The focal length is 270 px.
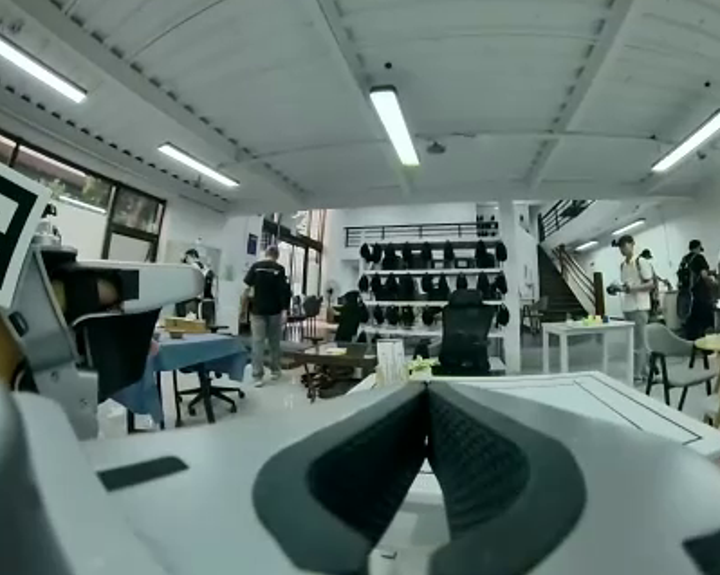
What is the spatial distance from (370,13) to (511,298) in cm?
351.2

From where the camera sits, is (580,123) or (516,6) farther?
(580,123)

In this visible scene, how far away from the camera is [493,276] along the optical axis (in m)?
3.24

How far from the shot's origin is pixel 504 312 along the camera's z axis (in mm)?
3154

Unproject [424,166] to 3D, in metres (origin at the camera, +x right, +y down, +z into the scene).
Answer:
(0.870, -1.700, 3.512)

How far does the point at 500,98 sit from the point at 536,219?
4108 millimetres

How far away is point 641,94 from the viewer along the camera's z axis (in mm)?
1257

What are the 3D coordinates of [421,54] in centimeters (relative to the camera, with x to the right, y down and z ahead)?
(38.7, -178.8, 161.7)

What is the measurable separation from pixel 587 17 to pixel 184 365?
347.0 cm

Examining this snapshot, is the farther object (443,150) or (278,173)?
(278,173)

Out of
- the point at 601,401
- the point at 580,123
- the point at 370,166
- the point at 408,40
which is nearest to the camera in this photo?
the point at 601,401

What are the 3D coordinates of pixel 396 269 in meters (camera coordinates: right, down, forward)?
(0.488, -0.241, 3.723)

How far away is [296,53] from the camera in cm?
173.6

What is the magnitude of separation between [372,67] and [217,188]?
3.93 metres

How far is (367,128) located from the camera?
108.22 inches

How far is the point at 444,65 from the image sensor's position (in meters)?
1.68

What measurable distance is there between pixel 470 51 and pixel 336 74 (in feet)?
3.73

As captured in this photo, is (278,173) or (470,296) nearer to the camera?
(470,296)

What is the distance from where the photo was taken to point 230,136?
3.02 meters

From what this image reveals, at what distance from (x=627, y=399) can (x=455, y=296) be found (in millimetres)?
2015

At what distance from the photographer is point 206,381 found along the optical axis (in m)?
1.98

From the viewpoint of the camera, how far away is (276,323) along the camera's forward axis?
11.610ft

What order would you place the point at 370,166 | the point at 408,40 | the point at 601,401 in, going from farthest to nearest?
the point at 370,166, the point at 408,40, the point at 601,401
